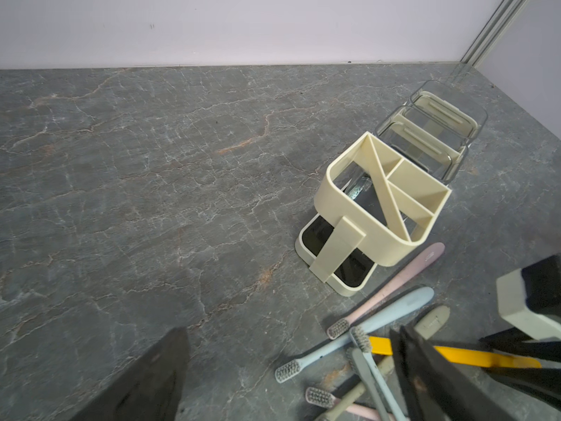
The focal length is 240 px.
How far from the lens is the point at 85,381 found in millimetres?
180

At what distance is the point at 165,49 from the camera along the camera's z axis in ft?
1.319

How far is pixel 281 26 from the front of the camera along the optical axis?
434mm

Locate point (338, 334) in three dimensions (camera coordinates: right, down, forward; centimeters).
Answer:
(5.5, 10.9, 22.2)

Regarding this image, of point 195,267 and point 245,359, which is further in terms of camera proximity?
point 195,267

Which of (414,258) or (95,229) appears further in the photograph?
(414,258)

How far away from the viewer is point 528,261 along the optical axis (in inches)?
11.92

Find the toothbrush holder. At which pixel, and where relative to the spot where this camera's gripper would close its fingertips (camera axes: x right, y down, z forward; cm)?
(355, 215), offset (5.0, -4.6, 7.1)

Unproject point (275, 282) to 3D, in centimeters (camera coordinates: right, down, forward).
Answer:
(-0.4, 6.7, 23.8)

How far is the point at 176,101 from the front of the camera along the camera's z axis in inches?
13.78

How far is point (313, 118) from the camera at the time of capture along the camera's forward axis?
1.258 feet

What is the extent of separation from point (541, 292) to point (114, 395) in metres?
0.216

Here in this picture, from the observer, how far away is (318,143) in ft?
1.159

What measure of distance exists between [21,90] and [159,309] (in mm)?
338

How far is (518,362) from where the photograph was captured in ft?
0.705

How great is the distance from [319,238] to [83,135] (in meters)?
0.306

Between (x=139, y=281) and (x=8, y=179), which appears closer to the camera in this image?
(x=139, y=281)

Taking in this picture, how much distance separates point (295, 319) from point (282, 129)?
25.0cm
